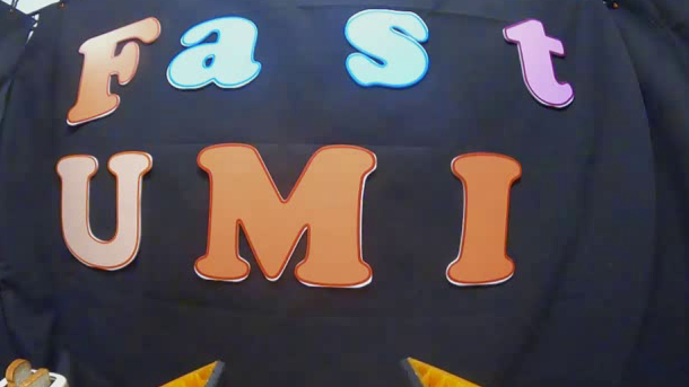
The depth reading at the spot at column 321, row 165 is 29in.
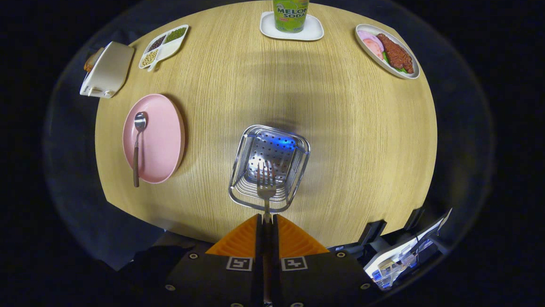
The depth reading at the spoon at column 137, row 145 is 10in.
